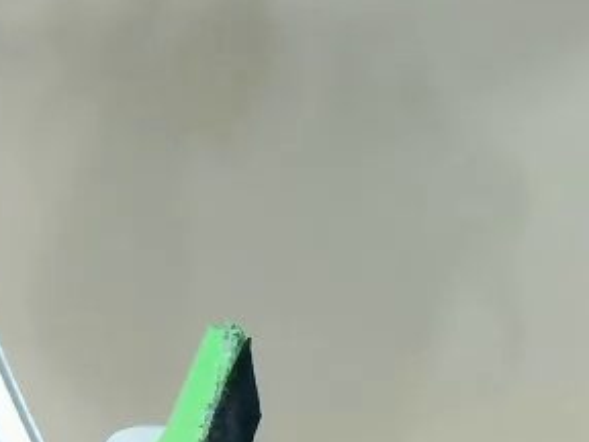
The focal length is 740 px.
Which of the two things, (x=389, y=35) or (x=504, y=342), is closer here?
(x=504, y=342)

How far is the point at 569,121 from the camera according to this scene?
421 millimetres

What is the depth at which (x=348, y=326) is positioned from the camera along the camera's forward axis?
379mm

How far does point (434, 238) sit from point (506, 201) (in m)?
0.05

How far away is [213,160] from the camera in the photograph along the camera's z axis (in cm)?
41.9

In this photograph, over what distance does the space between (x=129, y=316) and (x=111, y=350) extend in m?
0.02

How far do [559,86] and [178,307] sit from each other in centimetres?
26.2

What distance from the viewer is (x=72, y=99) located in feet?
1.44

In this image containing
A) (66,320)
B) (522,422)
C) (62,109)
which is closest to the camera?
(522,422)

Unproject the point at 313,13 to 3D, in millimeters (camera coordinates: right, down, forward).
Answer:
(10, -131, 458)

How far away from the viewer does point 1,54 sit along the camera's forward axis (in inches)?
17.96

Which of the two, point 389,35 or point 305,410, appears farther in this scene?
point 389,35

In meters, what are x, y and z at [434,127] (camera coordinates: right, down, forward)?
(0.081, -0.054, 0.423)

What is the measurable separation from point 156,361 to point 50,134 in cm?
15.4

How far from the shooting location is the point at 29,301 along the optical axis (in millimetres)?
390

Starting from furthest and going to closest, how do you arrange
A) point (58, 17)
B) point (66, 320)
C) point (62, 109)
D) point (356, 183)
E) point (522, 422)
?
point (58, 17) > point (62, 109) > point (356, 183) > point (66, 320) > point (522, 422)

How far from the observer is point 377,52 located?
445mm

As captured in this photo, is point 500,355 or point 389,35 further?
point 389,35

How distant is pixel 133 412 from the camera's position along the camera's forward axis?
0.36 metres

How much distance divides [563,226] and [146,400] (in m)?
0.24

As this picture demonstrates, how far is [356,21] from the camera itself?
45.4 centimetres

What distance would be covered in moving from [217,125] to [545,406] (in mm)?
239

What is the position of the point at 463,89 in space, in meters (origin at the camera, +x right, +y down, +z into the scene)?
(0.101, -0.079, 0.432)
